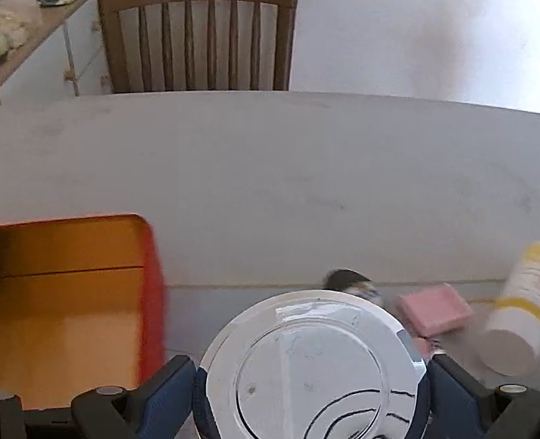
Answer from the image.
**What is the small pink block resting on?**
the white table

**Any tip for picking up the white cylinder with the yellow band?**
Grip gently around its sides

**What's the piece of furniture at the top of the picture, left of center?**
It's a wooden chair with a slatted back.

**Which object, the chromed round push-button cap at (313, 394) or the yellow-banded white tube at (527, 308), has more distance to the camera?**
yellow-banded white tube

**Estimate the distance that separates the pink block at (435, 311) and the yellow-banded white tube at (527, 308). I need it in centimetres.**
6.7

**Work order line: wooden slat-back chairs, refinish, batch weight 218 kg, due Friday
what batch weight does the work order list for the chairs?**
The batch weight listed is 218 kg.

